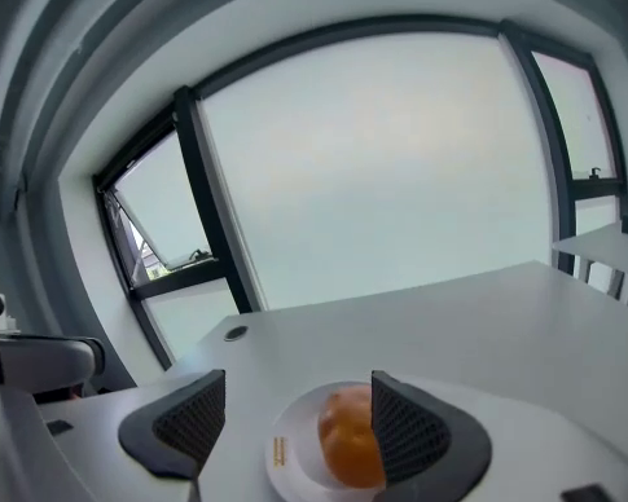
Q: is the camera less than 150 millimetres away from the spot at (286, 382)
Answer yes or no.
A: no
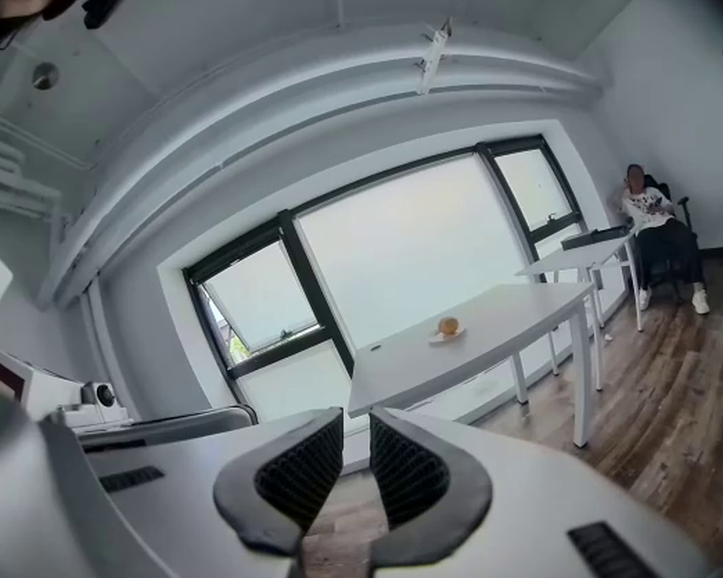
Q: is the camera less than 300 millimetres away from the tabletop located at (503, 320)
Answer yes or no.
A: no
